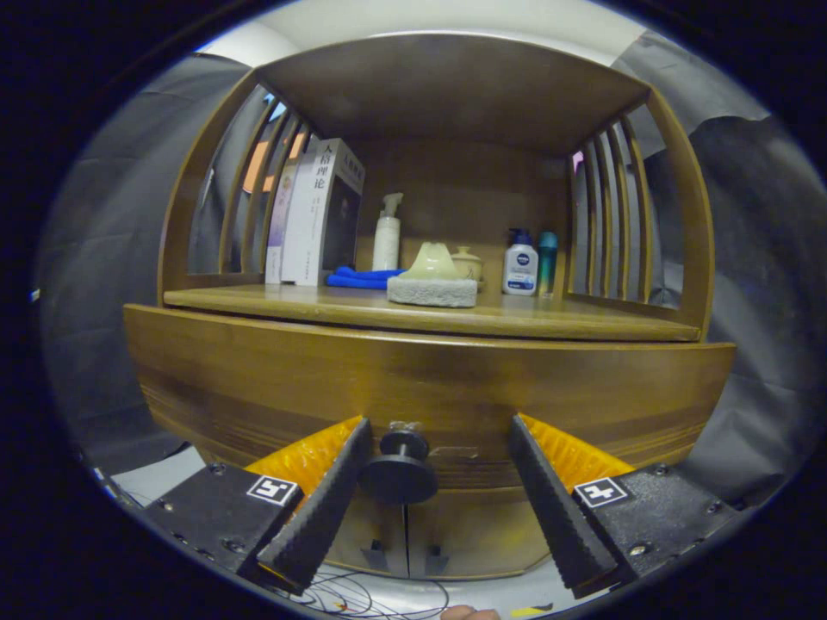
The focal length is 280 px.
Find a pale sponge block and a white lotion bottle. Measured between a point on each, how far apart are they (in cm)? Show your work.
Pale sponge block: pixel (449, 294), depth ~ 20.4 cm
White lotion bottle: pixel (388, 231), depth ~ 45.2 cm
Difference across the image ~ 18.0 cm
Depth difference = 45.2 - 20.4 = 24.8 cm
Distance = sqrt(difference across the image**2 + depth difference**2) = sqrt(18.0**2 + 24.8**2) = 30.6 cm
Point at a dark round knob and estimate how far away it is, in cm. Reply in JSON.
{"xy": [394, 476], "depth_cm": 10.5}
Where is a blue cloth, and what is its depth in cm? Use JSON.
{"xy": [349, 278], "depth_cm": 36.2}
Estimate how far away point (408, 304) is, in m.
0.206
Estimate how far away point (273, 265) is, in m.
0.352
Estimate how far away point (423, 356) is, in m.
0.143
